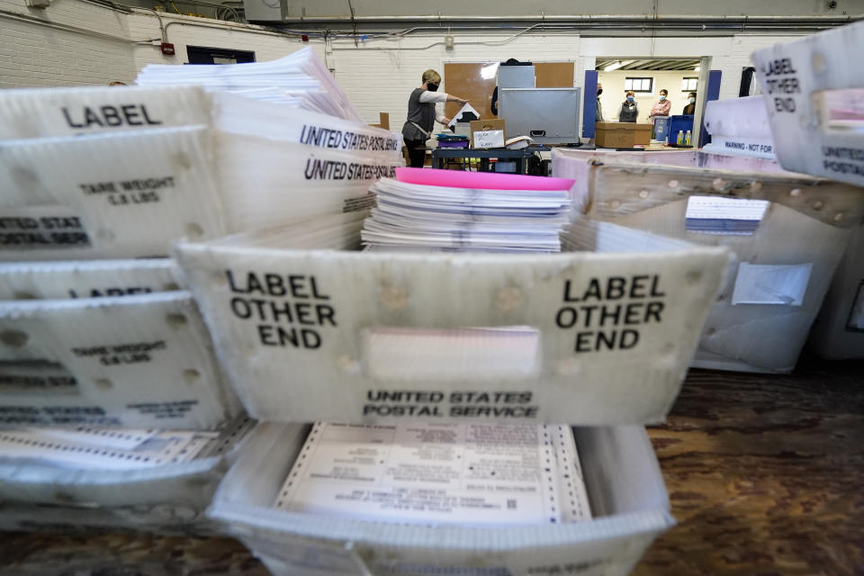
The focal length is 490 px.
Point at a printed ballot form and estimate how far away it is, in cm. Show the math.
Location: (439, 473)
Opposite edges: (291, 473), (580, 476)
Size in the image = √((580 − 291)² + (476 − 473)²) = 289 px
True size ≈ 22.9 cm
Depth = focal length × true size ÷ size in the image = 490 × 22.9 ÷ 289 = 38.8 cm
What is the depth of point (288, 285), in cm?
34.8
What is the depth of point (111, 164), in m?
0.374
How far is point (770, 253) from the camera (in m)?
0.502
